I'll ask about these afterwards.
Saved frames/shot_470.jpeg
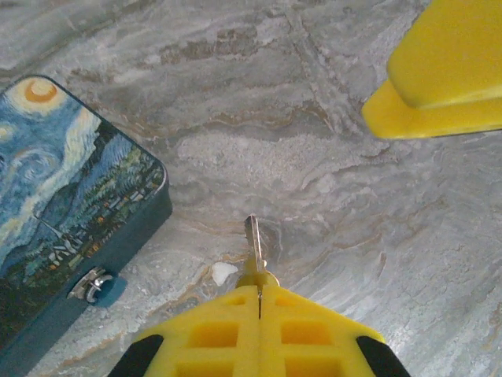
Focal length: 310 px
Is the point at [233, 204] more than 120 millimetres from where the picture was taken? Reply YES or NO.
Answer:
YES
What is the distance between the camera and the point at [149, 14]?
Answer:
354 millimetres
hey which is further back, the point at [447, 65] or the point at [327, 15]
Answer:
The point at [327, 15]
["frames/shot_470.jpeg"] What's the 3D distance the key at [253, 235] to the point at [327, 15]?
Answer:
313 millimetres
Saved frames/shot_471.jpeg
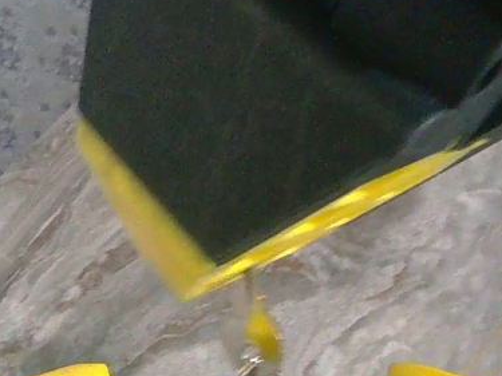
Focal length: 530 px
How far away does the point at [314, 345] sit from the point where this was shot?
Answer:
366 millimetres
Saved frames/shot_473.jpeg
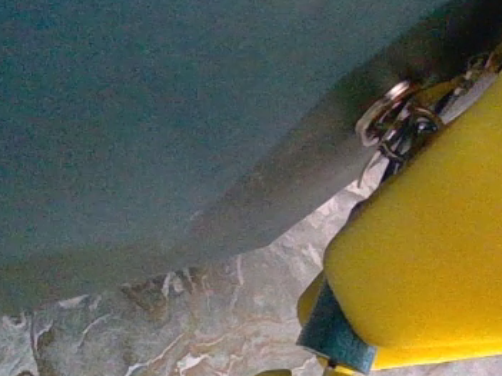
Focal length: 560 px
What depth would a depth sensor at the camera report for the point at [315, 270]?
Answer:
216 millimetres
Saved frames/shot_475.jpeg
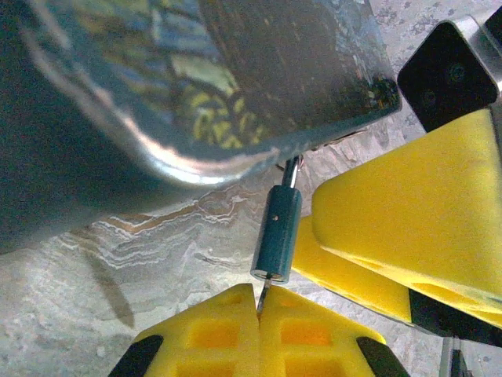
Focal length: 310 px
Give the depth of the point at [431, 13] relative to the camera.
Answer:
619 millimetres
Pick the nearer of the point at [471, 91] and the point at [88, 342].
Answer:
The point at [88, 342]
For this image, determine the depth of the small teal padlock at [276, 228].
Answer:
94 millimetres
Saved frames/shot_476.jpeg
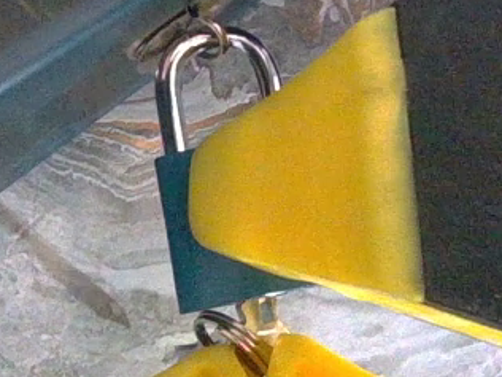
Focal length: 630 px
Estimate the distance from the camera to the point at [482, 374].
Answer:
165 millimetres
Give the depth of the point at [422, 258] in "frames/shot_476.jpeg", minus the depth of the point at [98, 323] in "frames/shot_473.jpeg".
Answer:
-70 millimetres
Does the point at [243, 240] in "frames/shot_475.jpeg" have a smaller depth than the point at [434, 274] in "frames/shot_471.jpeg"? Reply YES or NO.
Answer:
YES
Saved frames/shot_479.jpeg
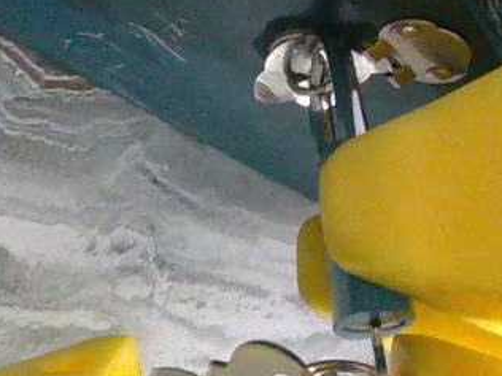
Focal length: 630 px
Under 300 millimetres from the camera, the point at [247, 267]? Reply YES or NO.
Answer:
YES
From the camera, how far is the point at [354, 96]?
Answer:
103 millimetres
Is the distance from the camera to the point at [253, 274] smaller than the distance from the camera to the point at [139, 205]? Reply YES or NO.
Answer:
NO
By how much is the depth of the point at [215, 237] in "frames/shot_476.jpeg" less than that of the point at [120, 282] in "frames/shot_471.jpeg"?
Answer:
348 millimetres
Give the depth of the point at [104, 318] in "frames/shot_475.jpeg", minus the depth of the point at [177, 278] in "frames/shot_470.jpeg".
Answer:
-167 millimetres
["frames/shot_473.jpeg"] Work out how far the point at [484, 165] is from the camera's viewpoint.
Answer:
67 millimetres
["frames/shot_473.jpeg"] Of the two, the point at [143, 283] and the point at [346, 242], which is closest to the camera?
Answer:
The point at [346, 242]
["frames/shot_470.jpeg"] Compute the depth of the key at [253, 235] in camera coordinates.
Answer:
273 millimetres
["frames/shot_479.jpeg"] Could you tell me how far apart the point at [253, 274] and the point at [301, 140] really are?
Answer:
39 millimetres
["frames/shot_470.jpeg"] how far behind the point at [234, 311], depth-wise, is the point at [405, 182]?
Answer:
251 millimetres
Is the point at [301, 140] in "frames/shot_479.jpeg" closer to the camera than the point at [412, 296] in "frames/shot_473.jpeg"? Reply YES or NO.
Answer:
NO
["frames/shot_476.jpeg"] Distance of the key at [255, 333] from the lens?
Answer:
93 millimetres
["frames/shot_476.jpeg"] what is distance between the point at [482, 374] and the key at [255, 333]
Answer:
97 millimetres
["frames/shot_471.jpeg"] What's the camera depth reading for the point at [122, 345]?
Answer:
401 millimetres
